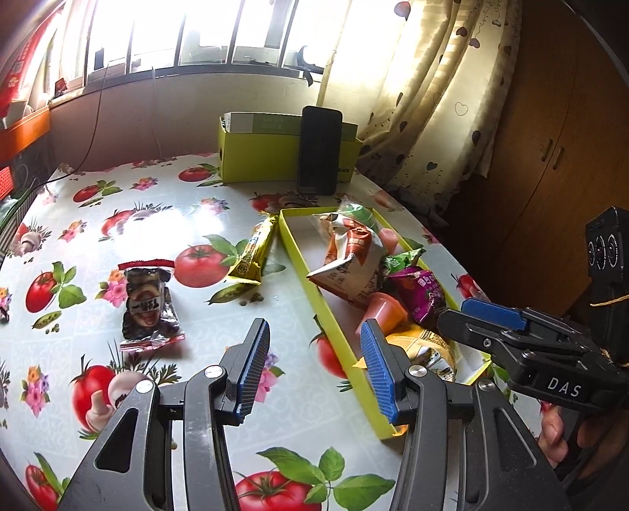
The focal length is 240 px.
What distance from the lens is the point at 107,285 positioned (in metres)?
0.198

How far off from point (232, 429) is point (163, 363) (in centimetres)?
8.2

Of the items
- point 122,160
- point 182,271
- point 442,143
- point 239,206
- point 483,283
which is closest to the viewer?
point 182,271

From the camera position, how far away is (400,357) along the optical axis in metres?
0.086

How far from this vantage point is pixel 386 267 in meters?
0.256

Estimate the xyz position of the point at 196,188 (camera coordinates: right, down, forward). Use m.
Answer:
(-0.202, -0.131, 0.370)

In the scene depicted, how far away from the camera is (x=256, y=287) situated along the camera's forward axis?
0.824 feet

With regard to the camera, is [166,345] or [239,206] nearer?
[166,345]

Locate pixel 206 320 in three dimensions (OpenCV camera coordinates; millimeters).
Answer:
(-100, 54, 208)

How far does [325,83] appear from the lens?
1.573 feet

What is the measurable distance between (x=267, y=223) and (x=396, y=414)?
270 mm

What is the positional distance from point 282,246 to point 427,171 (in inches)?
29.79

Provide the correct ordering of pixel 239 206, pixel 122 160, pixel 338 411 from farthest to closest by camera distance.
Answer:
pixel 122 160 > pixel 239 206 > pixel 338 411

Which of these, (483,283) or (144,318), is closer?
(144,318)

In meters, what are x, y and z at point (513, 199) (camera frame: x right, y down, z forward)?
(0.769, -0.246, 0.663)

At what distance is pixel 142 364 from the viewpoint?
6.22 inches

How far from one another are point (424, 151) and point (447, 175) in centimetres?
14.3

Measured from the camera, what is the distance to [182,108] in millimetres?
456

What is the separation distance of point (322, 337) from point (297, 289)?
2.42 inches

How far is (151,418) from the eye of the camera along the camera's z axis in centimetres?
5.0

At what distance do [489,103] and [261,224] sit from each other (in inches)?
36.23

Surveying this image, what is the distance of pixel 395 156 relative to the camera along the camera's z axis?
2.406ft

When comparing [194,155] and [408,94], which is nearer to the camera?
[194,155]
